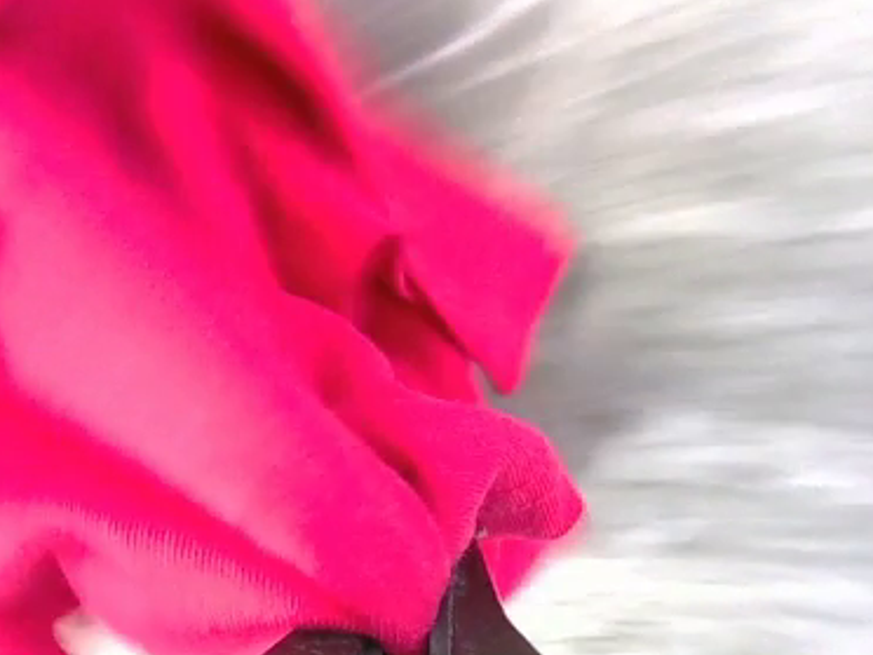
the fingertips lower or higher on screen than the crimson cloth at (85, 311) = lower
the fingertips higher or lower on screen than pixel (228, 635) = higher
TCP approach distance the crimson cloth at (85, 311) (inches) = 0.5
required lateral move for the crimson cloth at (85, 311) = left
